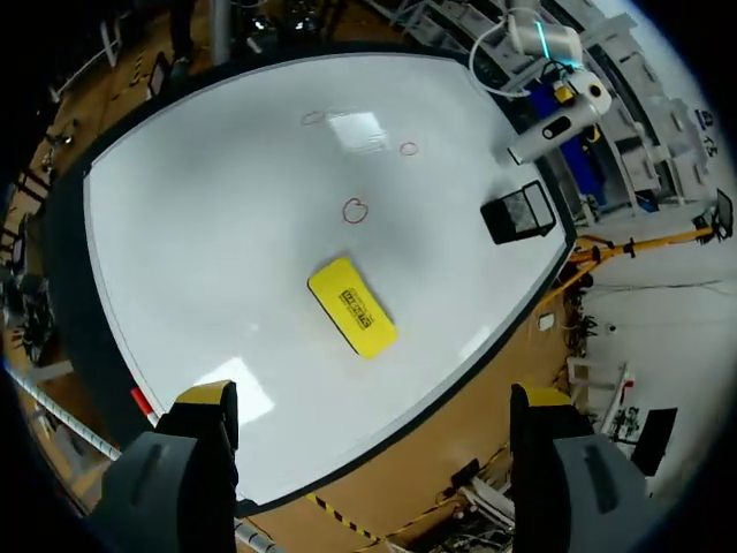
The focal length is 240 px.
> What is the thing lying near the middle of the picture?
It looks like a whiteboard eraser.
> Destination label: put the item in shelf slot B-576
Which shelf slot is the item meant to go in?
It should go in shelf slot B-576.
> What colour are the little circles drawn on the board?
The circles are red.
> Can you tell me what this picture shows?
A fisheye view from a gripper looks down on a white board with a yellow block-shaped eraser, a small black holder and some hand-drawn circles, with another robot arm and workshop clutter around it.
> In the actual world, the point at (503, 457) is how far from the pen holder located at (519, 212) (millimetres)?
The vector from the point at (503, 457) to the pen holder located at (519, 212) has a length of 2113mm.
